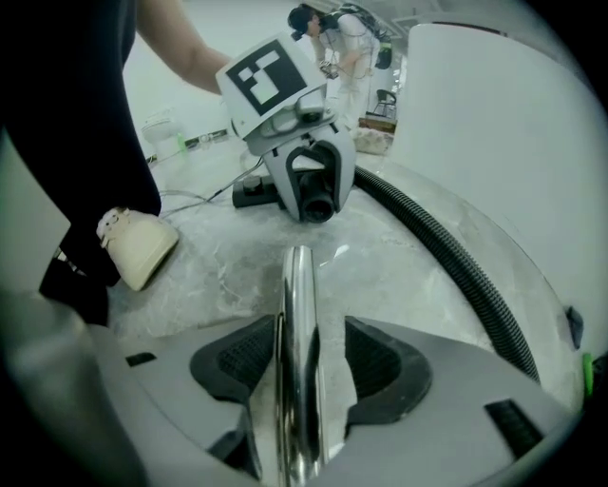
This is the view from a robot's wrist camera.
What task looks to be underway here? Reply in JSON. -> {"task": "joining a metal tube to a black fitting, likely vacuum cleaner parts", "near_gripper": "metal tube", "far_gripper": "black fitting"}
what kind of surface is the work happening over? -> It's a pale grey, marbled, slightly glossy floor.
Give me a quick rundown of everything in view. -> A gripper in the foreground has a shiny metal tube between its dark pads, over a pale marbled floor. Ahead, a second gripper with a black and white marker on top is at a black tubular fitting, with a person's arm reaching to it and a ribbed black hose running off to the right. Someone in dark trousers and a cream shoe stands on the left, and another person in light clothes is in the background.
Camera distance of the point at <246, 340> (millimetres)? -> 71
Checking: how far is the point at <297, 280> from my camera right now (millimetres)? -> 118
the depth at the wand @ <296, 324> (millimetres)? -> 99
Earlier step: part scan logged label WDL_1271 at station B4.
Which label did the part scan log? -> WDL_1271
